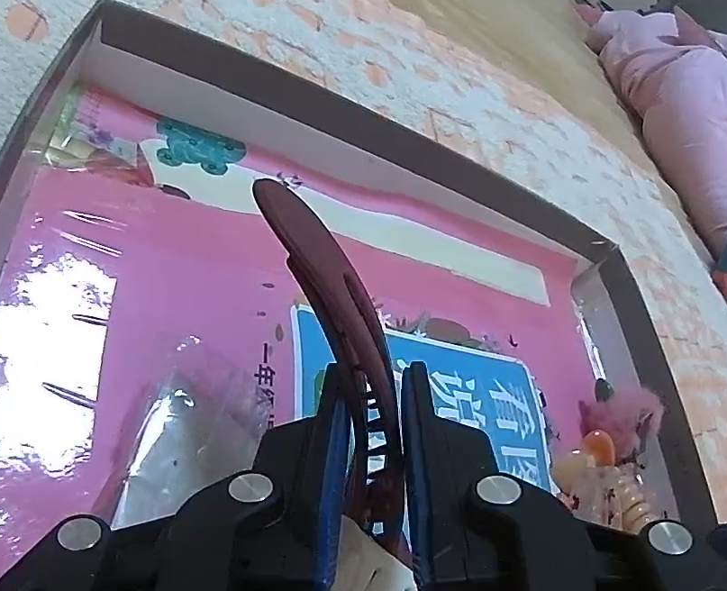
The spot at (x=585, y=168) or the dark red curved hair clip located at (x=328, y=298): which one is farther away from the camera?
spot at (x=585, y=168)
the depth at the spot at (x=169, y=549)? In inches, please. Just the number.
2.5
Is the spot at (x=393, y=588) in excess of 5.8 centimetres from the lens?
yes
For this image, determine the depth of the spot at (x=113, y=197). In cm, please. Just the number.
16.7
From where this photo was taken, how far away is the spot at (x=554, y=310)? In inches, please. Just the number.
11.8
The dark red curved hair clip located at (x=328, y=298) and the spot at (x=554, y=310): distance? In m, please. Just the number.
0.224
